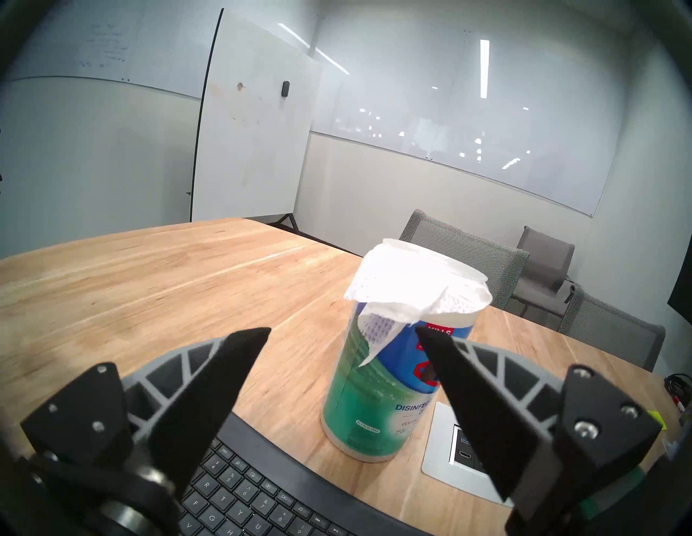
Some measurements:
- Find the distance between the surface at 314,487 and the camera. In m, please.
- 0.201 meters
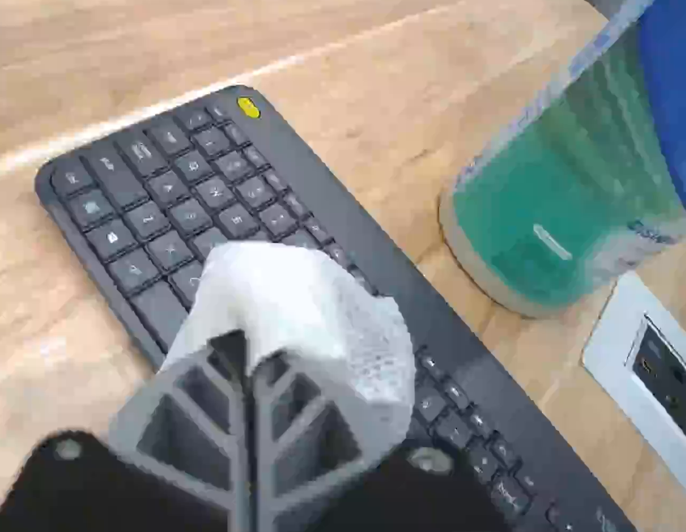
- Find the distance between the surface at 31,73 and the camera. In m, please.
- 0.244 meters
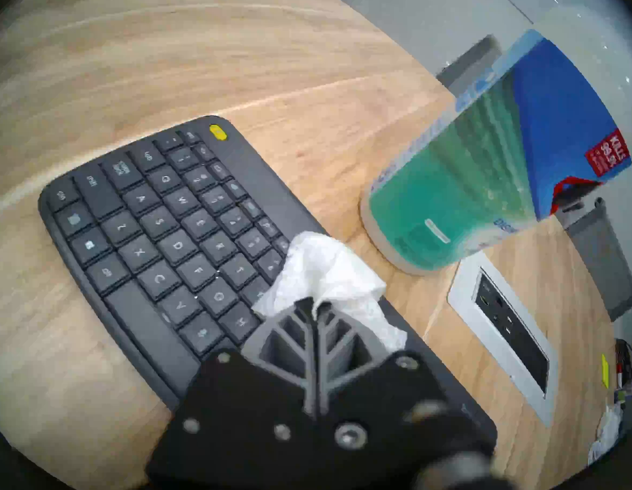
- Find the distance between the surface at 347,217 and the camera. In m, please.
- 0.233 meters
